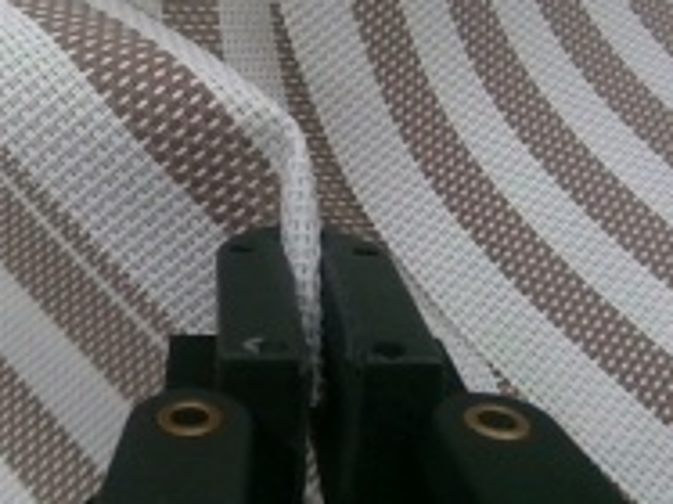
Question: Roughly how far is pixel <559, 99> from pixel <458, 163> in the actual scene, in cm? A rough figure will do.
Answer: 3cm

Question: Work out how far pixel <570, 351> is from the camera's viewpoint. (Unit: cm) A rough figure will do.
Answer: 15cm

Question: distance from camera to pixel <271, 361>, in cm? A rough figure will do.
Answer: 8cm

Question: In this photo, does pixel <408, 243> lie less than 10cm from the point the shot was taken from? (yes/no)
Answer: no

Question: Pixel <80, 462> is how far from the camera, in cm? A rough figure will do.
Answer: 12cm

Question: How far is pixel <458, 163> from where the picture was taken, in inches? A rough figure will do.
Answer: 7in

